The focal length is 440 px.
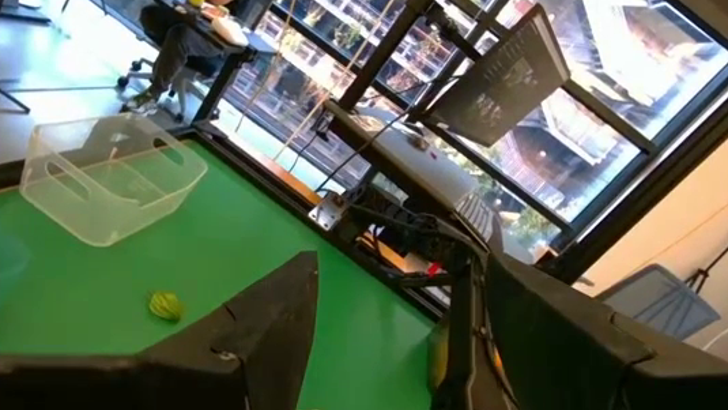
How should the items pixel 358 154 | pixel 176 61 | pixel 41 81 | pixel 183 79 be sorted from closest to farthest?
1. pixel 358 154
2. pixel 41 81
3. pixel 176 61
4. pixel 183 79

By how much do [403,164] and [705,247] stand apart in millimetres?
3316

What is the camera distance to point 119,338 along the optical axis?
0.431 metres

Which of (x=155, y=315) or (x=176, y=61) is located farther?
(x=176, y=61)

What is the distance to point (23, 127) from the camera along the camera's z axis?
192.7 cm

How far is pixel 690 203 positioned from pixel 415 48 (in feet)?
7.795

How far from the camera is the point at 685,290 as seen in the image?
8.374ft

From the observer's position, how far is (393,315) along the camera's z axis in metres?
0.813

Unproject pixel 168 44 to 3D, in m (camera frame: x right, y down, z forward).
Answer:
(-1.147, -0.939, 2.528)

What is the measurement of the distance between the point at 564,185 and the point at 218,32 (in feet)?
9.505

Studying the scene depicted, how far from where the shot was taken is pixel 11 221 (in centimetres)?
45.6

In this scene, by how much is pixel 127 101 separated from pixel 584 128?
10.903 feet

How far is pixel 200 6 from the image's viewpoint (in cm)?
219.8

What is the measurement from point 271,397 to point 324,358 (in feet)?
1.835

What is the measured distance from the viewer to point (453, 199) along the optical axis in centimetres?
124.3

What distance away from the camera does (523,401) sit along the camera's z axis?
8.6cm

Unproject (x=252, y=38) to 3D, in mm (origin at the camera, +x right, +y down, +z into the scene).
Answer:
(-609, -903, 2370)

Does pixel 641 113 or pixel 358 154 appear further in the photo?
pixel 641 113

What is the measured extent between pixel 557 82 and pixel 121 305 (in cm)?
143.9

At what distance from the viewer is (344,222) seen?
889mm

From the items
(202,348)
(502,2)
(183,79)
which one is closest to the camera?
(202,348)

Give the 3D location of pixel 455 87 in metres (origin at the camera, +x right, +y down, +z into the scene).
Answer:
(0.238, -0.306, 1.156)

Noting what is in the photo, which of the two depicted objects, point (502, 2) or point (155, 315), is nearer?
point (155, 315)
